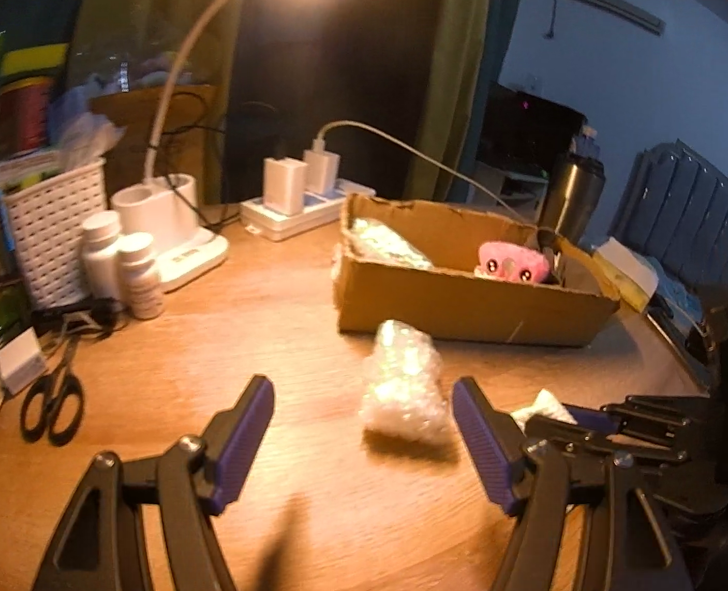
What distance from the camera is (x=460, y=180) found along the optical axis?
41.53 inches

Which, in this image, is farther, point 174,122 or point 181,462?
point 174,122

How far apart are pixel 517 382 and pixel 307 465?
0.550ft

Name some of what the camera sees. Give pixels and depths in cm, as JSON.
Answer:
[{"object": "wooden table", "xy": [270, 330], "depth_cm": 22.5}]

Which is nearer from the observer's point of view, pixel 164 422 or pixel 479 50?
pixel 164 422

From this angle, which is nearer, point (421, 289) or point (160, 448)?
point (160, 448)

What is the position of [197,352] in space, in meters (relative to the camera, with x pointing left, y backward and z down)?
(0.114, -0.193, 0.038)

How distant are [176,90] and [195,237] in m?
0.159

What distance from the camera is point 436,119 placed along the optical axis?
830mm

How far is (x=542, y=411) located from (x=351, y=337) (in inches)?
5.76

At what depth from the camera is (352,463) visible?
15.3cm

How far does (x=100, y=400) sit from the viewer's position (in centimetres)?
13.9

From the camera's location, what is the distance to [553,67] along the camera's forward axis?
52.67 inches

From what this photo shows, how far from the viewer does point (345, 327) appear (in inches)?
9.23

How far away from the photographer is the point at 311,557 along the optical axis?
0.107m

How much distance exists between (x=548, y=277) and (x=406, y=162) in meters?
0.827

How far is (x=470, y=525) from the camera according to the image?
0.129m

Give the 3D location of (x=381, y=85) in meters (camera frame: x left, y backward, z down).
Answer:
(-0.049, -0.734, -0.580)
